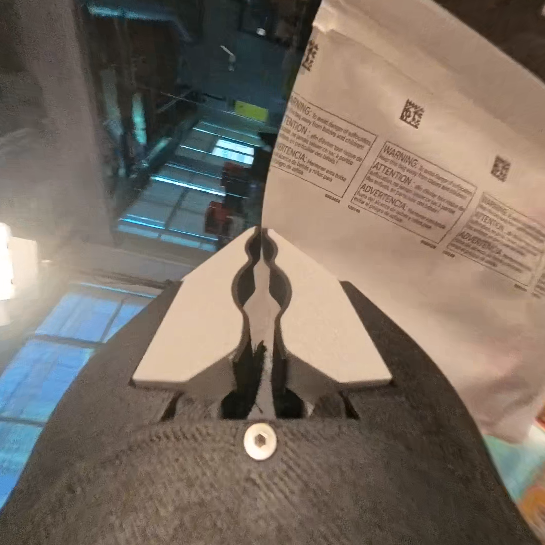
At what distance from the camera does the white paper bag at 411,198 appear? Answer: 5.5 in
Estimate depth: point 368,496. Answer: 1.8 in
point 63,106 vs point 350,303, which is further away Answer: Point 63,106
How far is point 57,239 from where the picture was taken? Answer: 105.4 in
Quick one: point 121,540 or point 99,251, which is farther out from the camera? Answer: Point 99,251
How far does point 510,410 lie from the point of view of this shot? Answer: 7.4 in
